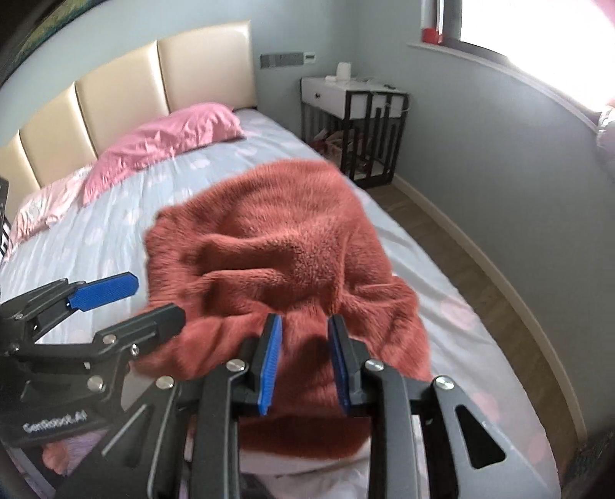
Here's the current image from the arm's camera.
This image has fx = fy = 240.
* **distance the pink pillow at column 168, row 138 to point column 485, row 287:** 156.6 cm.
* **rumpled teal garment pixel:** No rumpled teal garment visible.
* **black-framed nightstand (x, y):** column 353, row 111
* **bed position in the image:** column 115, row 230
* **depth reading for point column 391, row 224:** 43.8 cm.
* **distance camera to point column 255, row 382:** 7.0 cm.
